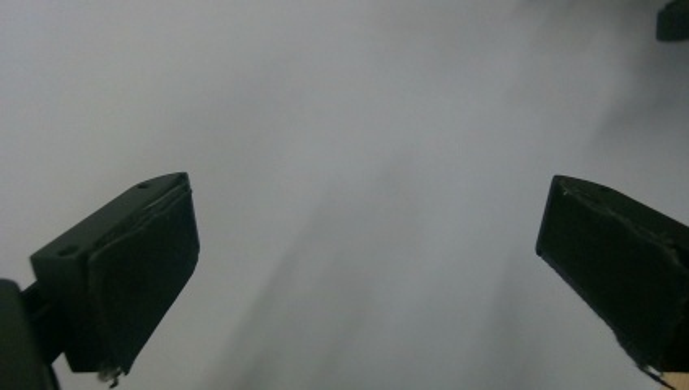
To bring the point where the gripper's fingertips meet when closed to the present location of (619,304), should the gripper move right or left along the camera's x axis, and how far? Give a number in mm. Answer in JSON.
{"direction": "right", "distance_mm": 43}

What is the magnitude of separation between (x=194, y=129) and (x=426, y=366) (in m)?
0.151

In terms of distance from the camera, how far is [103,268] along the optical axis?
0.060 m

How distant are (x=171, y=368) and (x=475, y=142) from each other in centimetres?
16.7

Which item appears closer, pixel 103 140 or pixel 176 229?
pixel 176 229

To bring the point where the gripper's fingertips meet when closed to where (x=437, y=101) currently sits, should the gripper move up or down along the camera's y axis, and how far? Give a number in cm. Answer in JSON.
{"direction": "up", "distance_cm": 5.1}

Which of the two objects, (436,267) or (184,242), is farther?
(436,267)

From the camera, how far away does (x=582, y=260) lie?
7.6cm

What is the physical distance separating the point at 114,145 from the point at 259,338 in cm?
11.6

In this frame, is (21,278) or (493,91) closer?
(21,278)

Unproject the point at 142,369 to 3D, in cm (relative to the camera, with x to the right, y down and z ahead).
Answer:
(-7.8, 6.7, 13.4)

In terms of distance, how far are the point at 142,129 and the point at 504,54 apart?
0.198 meters

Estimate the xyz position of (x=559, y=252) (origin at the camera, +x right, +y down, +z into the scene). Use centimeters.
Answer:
(5.0, 1.3, 8.2)

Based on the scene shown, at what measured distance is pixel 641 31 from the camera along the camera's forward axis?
210 mm

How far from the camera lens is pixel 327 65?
191 millimetres

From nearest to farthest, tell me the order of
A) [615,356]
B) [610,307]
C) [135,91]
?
1. [610,307]
2. [615,356]
3. [135,91]

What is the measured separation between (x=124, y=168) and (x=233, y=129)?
0.054 m

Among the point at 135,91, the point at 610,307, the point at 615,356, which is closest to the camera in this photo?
the point at 610,307

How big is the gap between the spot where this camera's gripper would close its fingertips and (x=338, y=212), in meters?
0.051

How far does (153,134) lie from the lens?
0.566 feet

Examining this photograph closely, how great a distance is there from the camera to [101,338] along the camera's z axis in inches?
2.37

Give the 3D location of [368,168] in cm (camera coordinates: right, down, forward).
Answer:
(1.1, -1.3, 16.9)

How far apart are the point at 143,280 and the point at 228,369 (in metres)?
0.083

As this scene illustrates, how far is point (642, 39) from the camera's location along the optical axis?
0.207 meters

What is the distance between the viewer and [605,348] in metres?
0.143

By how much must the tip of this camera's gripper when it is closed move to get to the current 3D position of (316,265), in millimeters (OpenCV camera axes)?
(-22, 28, 40)

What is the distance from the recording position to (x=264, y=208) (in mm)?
160
